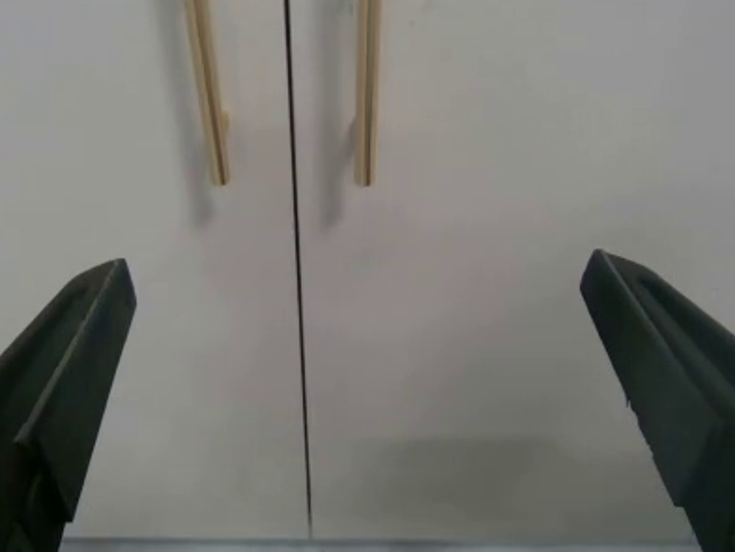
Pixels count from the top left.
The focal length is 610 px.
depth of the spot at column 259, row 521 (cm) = 63.6
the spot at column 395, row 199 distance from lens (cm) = 38.1
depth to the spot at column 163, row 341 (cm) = 44.8
